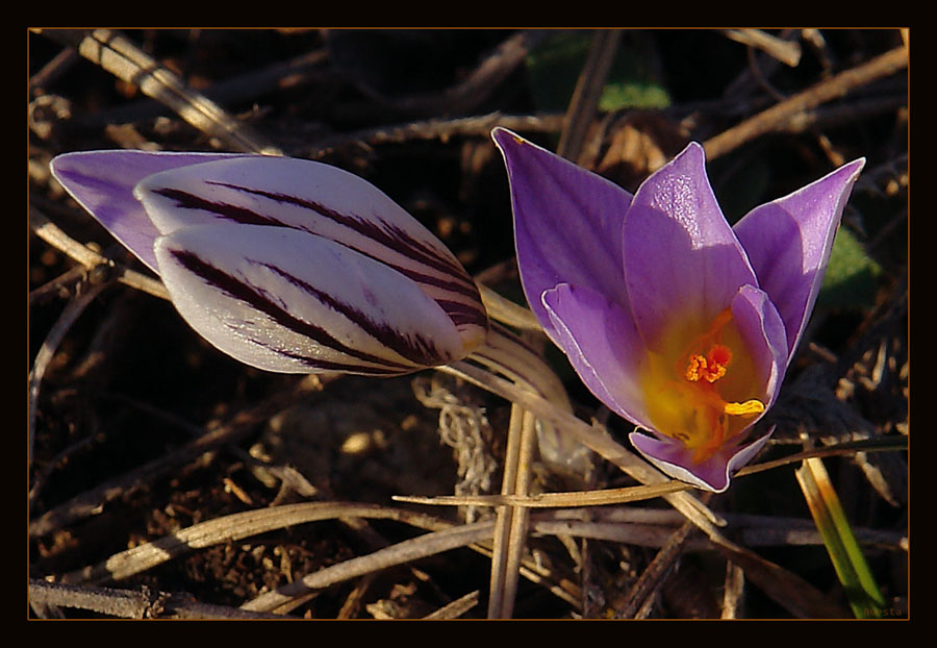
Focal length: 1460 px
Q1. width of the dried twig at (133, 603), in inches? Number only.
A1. 0.1

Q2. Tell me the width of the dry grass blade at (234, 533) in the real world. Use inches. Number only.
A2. 0.1

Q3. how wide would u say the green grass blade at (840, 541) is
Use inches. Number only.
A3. 0.1

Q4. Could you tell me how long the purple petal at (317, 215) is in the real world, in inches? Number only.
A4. 1.1

